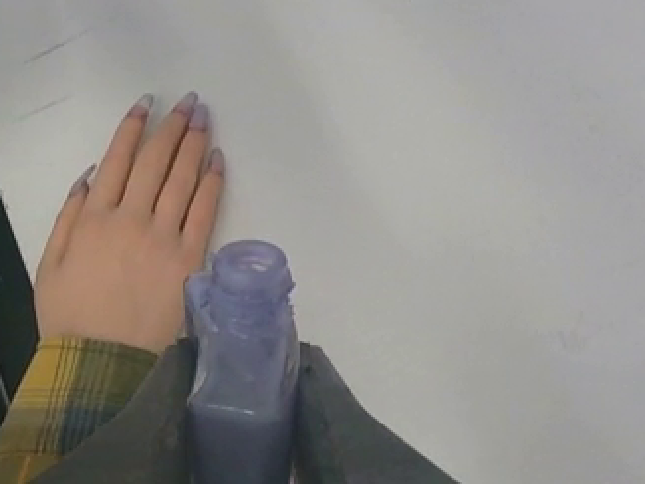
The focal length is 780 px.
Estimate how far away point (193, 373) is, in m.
0.125
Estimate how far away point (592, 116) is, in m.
0.408
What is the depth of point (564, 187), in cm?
39.5
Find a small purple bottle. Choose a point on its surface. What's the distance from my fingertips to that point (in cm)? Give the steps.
Where the fingertips would meet: pixel (247, 367), depth ≈ 14.9 cm
Small purple bottle: pixel (241, 405), depth ≈ 11.5 cm
Ahead = object depth − fingertip depth = 11.5 − 14.9 = -3.4 cm
Right of the fingertips ≈ -0.1 cm
Down from the fingertips ≈ 0.2 cm
Distance = √(ahead² + right² + down²) = √((-3.4)² + (-0.1)² + 0.2²) = 3.4 cm
